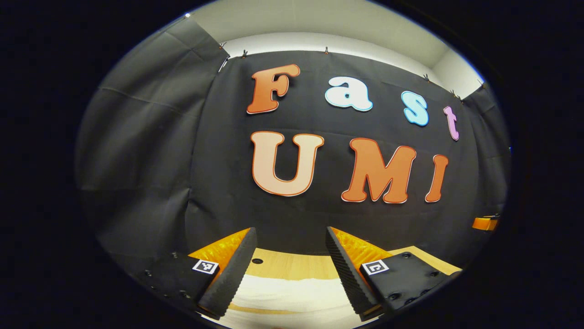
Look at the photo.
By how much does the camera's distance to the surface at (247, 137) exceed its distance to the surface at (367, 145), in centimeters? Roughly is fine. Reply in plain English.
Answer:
Depth-wise, the surface at (247, 137) exceeds the surface at (367, 145) by 11 centimeters.
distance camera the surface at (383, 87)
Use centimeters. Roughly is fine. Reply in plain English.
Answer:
The depth of the surface at (383, 87) is 59 centimeters.
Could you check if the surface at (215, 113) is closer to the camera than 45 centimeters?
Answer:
no
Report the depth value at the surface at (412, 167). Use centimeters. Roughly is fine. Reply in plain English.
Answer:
The surface at (412, 167) lies at roughly 56 centimeters from the camera.
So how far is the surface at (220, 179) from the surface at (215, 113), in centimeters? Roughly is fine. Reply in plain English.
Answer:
distance from the surface at (220, 179) to the surface at (215, 113) is roughly 40 centimeters
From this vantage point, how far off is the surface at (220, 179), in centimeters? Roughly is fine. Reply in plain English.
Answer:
The z-distance from the camera to the surface at (220, 179) is 69 centimeters.
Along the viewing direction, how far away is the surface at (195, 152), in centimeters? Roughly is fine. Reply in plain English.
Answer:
The surface at (195, 152) has a depth from the camera of 62 centimeters.
